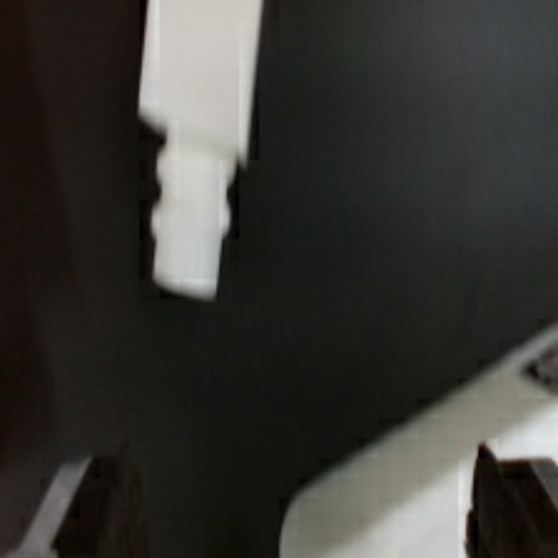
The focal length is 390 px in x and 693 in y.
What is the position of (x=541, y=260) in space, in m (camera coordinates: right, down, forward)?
(0.101, -0.003, 0.154)

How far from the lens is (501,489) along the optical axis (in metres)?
0.073

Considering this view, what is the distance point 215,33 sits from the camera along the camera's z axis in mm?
116

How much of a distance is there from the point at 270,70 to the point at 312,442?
0.080 metres

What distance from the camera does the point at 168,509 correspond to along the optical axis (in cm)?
14.8

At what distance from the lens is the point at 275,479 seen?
0.493ft

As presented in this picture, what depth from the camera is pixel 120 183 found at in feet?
0.466

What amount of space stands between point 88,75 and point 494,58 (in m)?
0.149

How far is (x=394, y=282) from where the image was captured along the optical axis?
15.0 centimetres

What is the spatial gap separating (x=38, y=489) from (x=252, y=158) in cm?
10.4

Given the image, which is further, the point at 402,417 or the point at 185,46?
the point at 402,417

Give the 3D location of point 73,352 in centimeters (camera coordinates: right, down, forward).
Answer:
(-7.6, 1.6, 14.3)

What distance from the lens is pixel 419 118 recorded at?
0.148m

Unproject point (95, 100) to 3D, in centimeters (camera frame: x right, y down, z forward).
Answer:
(-6.6, -3.5, 14.0)

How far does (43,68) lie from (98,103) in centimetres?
2.0

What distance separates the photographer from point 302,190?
14.6 cm

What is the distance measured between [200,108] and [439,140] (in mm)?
89

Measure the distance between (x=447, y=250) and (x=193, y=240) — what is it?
95 millimetres

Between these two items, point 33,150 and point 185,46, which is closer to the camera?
point 185,46

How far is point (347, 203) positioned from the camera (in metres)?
0.148

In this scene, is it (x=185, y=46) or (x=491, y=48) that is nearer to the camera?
(x=185, y=46)
